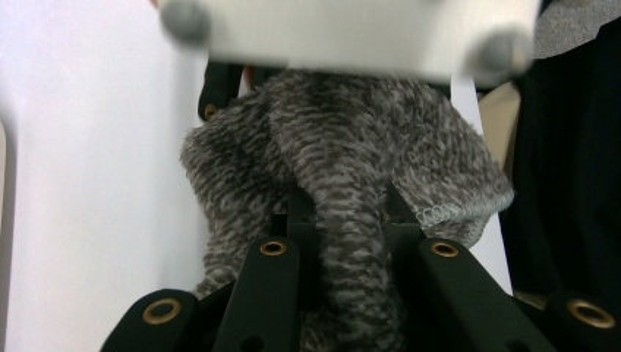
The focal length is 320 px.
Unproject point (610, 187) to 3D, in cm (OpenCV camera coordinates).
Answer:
(23.1, 0.8, 24.3)

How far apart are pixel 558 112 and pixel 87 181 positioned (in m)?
0.37

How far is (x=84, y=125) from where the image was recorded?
193 millimetres

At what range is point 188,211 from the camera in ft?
0.60

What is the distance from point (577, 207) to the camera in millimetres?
242

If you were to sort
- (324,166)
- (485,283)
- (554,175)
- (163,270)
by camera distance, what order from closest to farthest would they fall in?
(485,283) < (324,166) < (163,270) < (554,175)

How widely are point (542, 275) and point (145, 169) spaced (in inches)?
12.08

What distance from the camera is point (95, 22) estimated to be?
0.20 meters

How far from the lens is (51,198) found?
0.611 ft

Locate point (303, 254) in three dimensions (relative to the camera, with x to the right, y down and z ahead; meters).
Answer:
(-0.002, 0.019, 0.077)

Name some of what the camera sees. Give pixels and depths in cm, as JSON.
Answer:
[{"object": "cloth", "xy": [344, 167], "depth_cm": 8.1}]

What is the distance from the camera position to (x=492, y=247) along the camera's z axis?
0.18 meters

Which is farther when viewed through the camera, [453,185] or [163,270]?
[163,270]

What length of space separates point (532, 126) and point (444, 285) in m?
0.29

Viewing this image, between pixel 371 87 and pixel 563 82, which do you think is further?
pixel 563 82

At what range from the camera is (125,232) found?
0.18m

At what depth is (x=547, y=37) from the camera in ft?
2.99

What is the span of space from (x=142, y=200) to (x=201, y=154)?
116 millimetres
